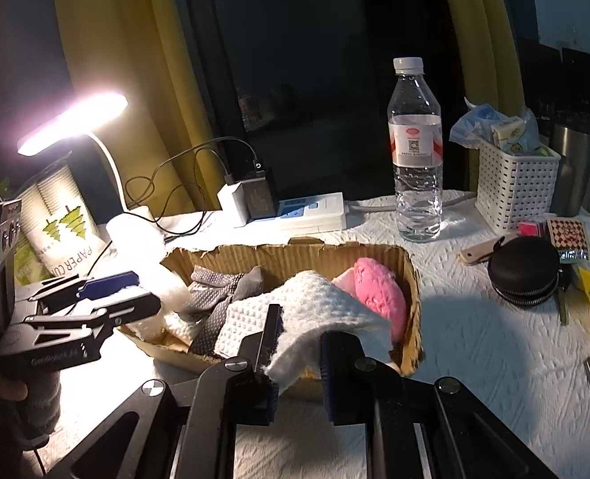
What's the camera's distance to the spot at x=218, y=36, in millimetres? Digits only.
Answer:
573
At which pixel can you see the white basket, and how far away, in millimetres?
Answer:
x=514, y=179, 247 mm
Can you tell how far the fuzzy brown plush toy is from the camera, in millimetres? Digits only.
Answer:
Fuzzy brown plush toy not found
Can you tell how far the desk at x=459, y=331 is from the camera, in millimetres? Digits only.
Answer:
211
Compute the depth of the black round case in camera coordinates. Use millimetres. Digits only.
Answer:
191
